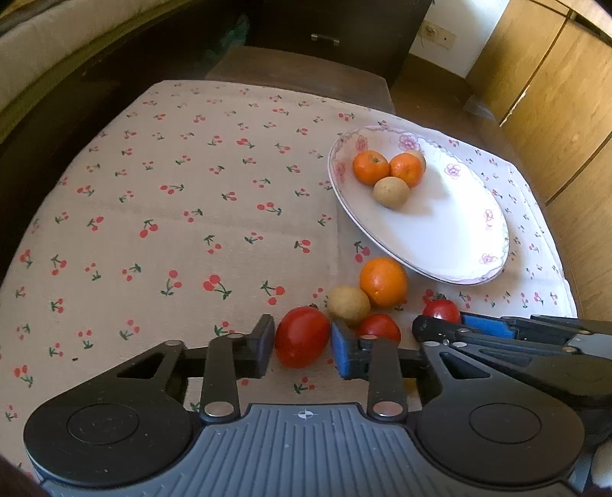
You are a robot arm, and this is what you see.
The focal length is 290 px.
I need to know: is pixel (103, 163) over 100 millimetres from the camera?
Yes

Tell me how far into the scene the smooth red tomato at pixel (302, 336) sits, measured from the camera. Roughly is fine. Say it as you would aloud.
One hundred thirty-seven millimetres

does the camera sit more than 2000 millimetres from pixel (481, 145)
No

